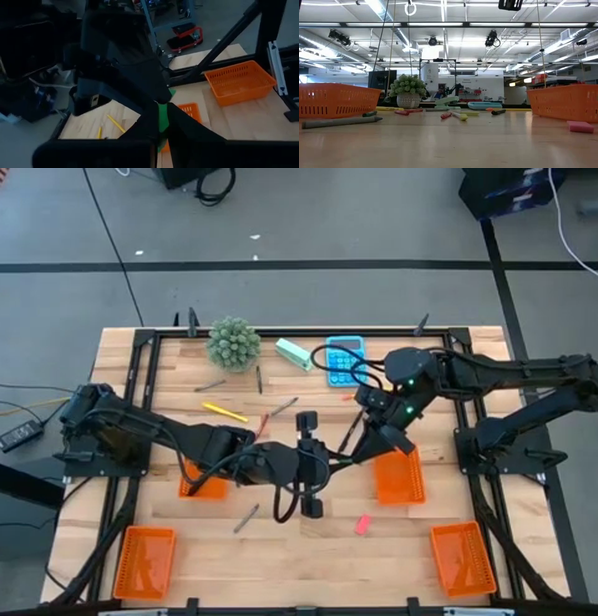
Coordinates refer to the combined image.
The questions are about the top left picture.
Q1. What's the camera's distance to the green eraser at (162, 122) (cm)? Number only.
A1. 9.1

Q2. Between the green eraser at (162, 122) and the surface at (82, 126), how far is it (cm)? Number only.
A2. 54.5

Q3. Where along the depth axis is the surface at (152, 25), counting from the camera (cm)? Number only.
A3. 222.2

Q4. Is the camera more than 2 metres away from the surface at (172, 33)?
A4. yes

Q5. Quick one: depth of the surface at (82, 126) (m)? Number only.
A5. 0.554

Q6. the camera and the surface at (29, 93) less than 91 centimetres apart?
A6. no

